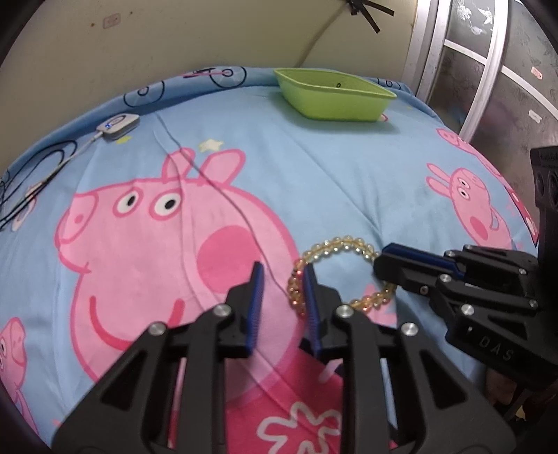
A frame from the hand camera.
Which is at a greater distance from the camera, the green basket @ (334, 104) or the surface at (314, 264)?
the green basket @ (334, 104)

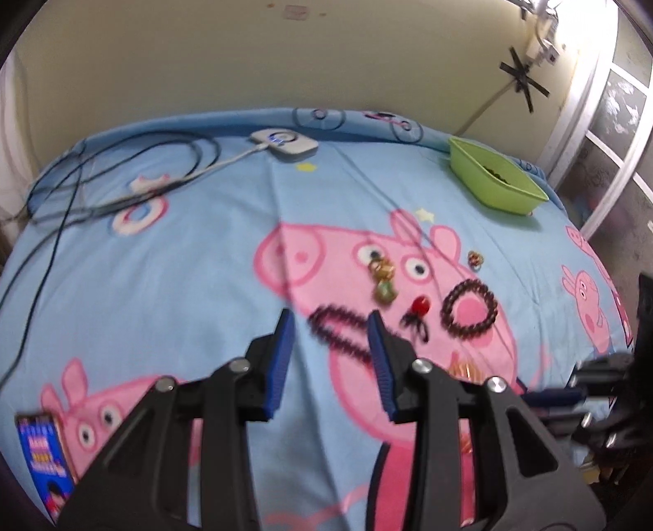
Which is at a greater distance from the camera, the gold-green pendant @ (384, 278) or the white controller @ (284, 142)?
the white controller

